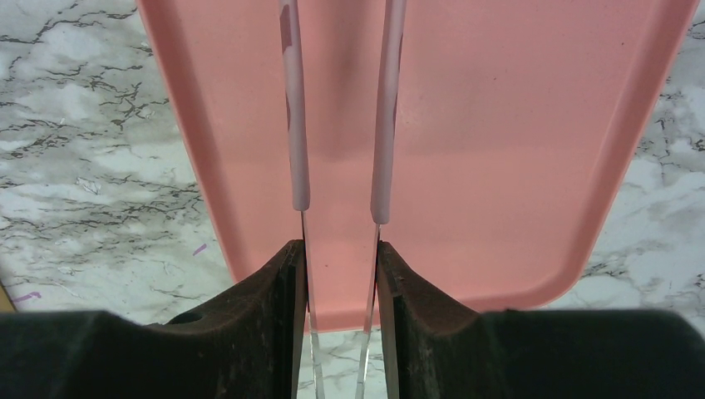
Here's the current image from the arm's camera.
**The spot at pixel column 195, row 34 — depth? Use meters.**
0.146 meters or so.

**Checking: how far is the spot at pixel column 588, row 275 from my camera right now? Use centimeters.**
About 25.8 centimeters.

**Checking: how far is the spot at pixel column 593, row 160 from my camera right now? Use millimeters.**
I'd say 198 millimeters.

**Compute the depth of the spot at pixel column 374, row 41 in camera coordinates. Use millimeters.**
155 millimeters from the camera.

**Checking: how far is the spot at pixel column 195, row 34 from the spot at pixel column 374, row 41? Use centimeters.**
It's about 7.4 centimeters.

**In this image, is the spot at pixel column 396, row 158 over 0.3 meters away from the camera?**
no

